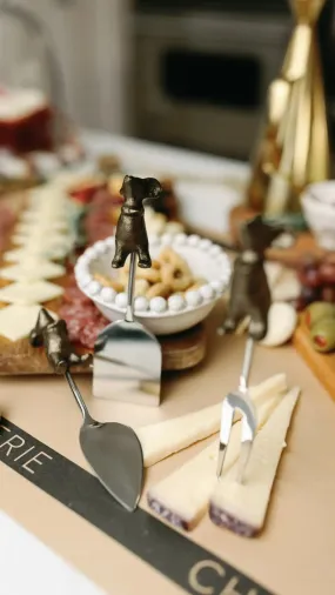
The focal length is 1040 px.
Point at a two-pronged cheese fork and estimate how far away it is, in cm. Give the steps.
Position in the image: (246, 416)
Edge pixels: (238, 480), (249, 336)
Span in pixels = sqrt((249 - 238)**2 + (480 - 336)**2) = 144 px
Real span ~ 7.7 cm
Depth = focal length * real span / span in pixels = 1040 * 7.7 / 144 = 55.6 cm
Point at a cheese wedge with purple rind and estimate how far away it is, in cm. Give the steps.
Position in the image: (258, 476)
Edge pixels: (228, 528), (296, 388)
Span in pixels = sqrt((296 - 228)**2 + (528 - 388)**2) = 156 px
Real span ~ 8.2 cm
Depth = focal length * real span / span in pixels = 1040 * 8.2 / 156 = 54.7 cm
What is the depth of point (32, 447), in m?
0.587
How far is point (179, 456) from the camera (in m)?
0.582
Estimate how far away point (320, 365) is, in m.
0.653
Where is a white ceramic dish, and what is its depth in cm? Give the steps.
Position in the image: (151, 316)
Edge pixels: (78, 283), (228, 282)
Span in pixels = sqrt((228 - 78)**2 + (283 - 282)**2) = 150 px
Real span ~ 9.4 cm
Depth = focal length * real span / span in pixels = 1040 * 9.4 / 150 = 65.2 cm
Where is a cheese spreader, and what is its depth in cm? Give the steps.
Position in the image: (126, 335)
Edge pixels: (126, 399), (135, 178)
Span in pixels = sqrt((135 - 126)**2 + (399 - 178)**2) = 221 px
Real span ~ 13.1 cm
Depth = focal length * real span / span in pixels = 1040 * 13.1 / 221 = 61.6 cm
